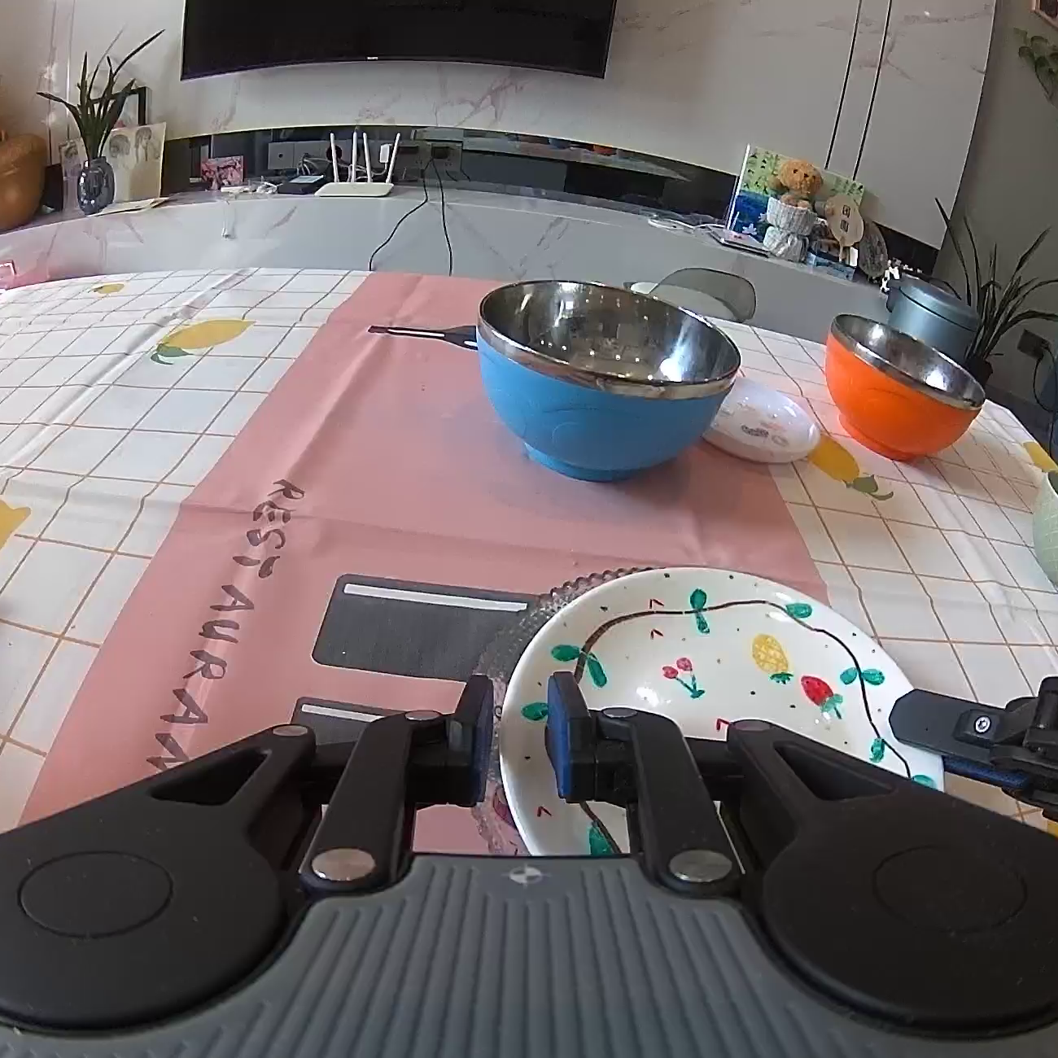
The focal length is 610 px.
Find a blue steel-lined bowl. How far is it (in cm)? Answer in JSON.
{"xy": [609, 380], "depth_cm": 22.3}
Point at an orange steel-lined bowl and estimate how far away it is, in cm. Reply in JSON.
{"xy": [902, 398], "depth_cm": 31.2}
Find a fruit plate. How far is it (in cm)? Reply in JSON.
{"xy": [704, 648], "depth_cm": 19.7}
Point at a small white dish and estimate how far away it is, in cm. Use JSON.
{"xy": [758, 424], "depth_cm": 35.6}
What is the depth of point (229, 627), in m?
0.195
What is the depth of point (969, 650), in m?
0.230
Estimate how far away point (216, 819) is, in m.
0.062
